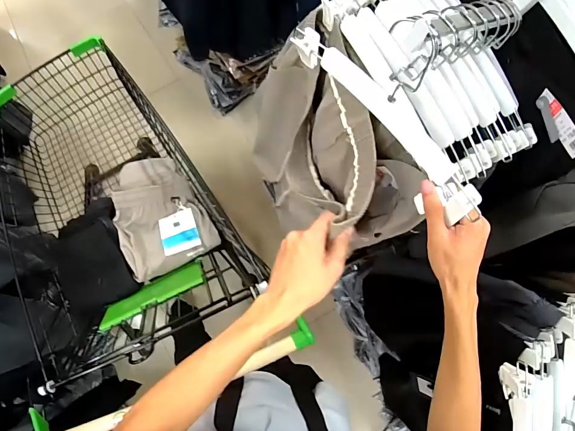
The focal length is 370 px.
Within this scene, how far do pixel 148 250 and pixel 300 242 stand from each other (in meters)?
0.544

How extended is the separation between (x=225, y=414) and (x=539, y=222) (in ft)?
1.833

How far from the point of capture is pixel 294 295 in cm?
42.3

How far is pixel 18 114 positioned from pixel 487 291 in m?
1.230

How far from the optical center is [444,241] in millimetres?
389

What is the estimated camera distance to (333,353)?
1.499 metres

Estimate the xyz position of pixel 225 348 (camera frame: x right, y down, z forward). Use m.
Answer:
(-0.068, 0.151, 0.400)

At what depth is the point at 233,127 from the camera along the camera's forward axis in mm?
1585

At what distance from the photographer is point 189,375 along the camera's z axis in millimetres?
376

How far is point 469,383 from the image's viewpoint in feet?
1.250

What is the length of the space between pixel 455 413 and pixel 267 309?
27.0 centimetres

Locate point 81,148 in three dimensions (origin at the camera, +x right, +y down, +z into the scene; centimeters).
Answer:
(-63.1, -23.2, 102.2)

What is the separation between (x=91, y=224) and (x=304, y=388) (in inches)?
25.14

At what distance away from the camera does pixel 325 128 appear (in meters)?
0.551

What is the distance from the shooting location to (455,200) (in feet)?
1.182

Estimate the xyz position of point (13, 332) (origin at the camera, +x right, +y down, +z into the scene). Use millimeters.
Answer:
(-609, 252, 632)

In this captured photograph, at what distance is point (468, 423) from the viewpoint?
0.366 meters
